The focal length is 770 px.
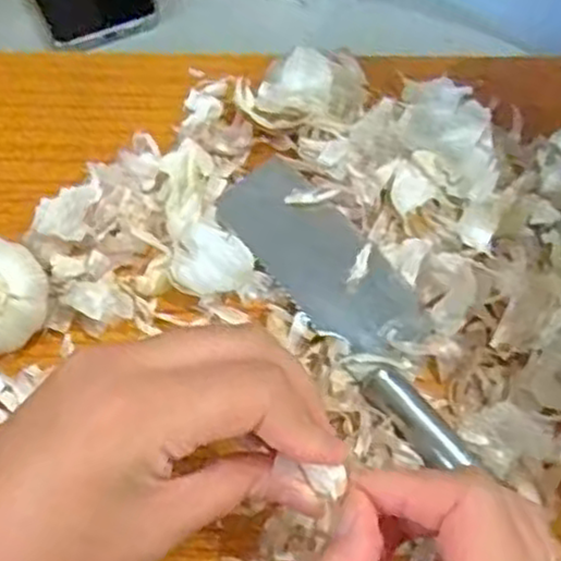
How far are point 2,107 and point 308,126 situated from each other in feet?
0.561

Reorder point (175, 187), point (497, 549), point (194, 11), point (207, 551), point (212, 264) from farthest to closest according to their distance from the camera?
point (194, 11)
point (175, 187)
point (212, 264)
point (207, 551)
point (497, 549)

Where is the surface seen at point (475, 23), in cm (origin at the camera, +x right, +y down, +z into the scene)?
(13.0, -17.0, 54.0)

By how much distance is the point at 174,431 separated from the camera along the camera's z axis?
0.226m

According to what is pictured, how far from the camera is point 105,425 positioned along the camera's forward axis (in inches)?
8.77

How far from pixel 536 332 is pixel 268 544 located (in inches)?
6.16

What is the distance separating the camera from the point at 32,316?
1.134ft

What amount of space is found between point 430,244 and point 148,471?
208 mm

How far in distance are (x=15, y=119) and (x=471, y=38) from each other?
0.305 m

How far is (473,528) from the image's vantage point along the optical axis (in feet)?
0.760

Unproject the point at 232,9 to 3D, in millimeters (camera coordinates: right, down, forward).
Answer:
(-33, -184, 548)

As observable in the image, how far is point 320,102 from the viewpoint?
0.405 m

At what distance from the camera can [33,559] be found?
23.2 centimetres

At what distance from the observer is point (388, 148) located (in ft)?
1.302

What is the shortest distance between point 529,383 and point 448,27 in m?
0.289

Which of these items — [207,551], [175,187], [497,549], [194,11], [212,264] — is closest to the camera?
[497,549]

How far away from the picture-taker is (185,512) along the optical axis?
0.248 metres

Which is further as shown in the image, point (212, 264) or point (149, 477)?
point (212, 264)

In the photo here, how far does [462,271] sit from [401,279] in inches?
1.20

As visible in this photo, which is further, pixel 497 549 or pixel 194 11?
pixel 194 11

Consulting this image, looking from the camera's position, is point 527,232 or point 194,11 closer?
point 527,232

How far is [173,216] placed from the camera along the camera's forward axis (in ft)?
1.273

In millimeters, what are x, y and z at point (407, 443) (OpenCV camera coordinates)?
(56, 72, 334)
